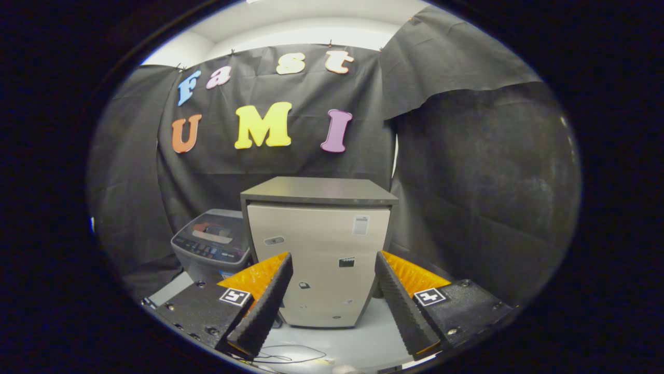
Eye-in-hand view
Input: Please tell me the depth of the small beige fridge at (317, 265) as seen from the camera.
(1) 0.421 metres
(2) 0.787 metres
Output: 1
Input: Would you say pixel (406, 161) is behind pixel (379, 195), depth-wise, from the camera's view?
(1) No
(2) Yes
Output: 2
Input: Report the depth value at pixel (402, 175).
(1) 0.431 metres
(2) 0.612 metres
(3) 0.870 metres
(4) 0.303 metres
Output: 3
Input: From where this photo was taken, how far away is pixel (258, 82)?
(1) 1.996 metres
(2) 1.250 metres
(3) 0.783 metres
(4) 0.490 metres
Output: 3
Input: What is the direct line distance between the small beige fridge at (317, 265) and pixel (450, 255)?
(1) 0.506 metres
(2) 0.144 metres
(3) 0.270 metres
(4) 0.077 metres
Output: 1
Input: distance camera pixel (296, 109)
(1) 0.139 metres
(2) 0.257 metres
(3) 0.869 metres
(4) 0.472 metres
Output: 3
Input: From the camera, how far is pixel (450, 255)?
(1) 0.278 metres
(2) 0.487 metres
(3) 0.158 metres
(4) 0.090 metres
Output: 2
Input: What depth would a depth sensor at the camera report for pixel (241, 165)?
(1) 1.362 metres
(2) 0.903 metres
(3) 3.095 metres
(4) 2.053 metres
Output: 2
